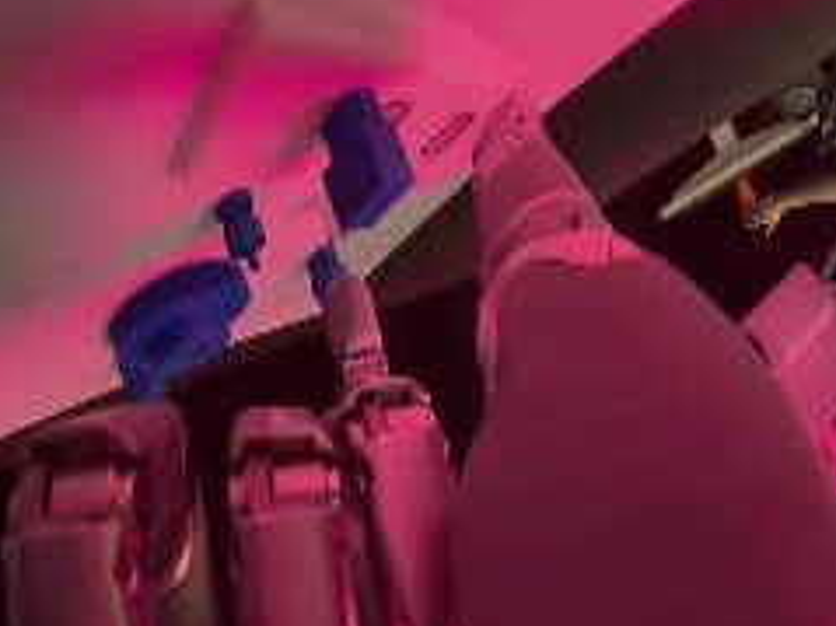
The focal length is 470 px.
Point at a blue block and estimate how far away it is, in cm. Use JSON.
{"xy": [365, 152], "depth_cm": 11.0}
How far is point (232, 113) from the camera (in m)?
0.097
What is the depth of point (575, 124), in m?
0.265
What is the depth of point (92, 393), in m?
0.193
